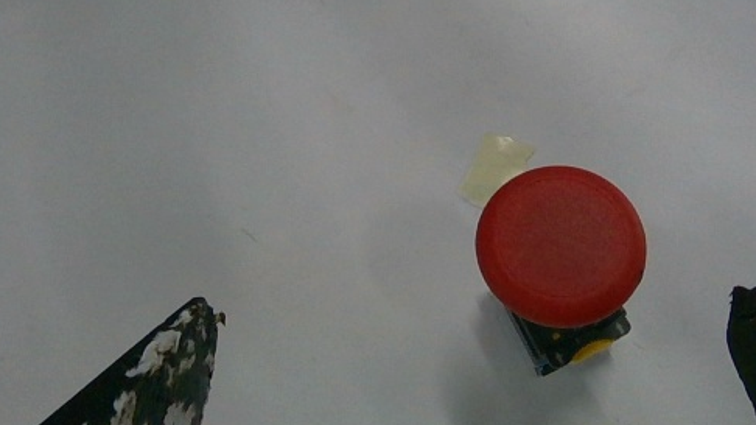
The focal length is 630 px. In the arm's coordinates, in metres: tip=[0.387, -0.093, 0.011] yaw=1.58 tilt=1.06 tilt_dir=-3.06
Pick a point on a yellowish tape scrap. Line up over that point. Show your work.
Yellowish tape scrap: at (495, 165)
Where the gripper would land: (505, 416)
Error right in the image ≈ 0.003 m
Error up in the image ≈ 0.088 m
Image right, in the arm's axes = (cos(yaw), sin(yaw)) = (cos(1.58), sin(1.58)) = (-0.009, 1.000)
Image up, in the arm's axes = (-sin(yaw), cos(yaw)) = (-1.000, -0.009)
Move = error right × image right + error up × image up = 0.003 × (-0.009, 1.000) + 0.088 × (-1.000, -0.009) = (-0.088, 0.002) m
Target = tip + move = (0.387, -0.093) + (-0.088, 0.002) = (0.299, -0.091) m
Distance to move = √((-0.088)² + 0.002²) = 0.088 m
Already lined up (within 0.02 m)? 0.088 ≥ 0.02, so no
